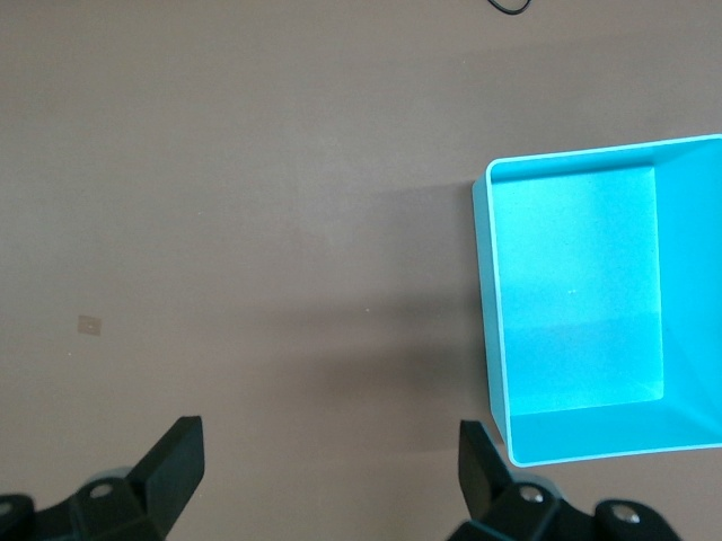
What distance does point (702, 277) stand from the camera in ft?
1.529

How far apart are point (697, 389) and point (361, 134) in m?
0.485

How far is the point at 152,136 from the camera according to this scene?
0.525m

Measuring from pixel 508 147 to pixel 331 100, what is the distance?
21.9cm

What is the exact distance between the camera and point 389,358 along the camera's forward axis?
0.547 meters

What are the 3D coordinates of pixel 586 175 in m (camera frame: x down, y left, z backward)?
(-0.116, -0.265, -0.518)

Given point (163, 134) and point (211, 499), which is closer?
point (163, 134)

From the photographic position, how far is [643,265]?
531mm

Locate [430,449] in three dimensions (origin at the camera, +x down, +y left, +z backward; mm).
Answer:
(227, -85, -557)

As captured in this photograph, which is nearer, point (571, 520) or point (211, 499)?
point (571, 520)

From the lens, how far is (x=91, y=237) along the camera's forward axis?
538 mm

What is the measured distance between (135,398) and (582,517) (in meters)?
0.579

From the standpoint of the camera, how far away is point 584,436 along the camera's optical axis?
0.486 m

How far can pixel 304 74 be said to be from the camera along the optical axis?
516 millimetres

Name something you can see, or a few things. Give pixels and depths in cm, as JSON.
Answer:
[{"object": "open blue bin", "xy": [493, 293], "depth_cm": 45.1}]

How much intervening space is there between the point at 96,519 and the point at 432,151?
49.2 centimetres

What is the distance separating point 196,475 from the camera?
14.5 centimetres

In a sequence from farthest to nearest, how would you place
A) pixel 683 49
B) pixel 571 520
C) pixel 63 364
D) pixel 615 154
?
pixel 63 364 > pixel 683 49 > pixel 615 154 > pixel 571 520
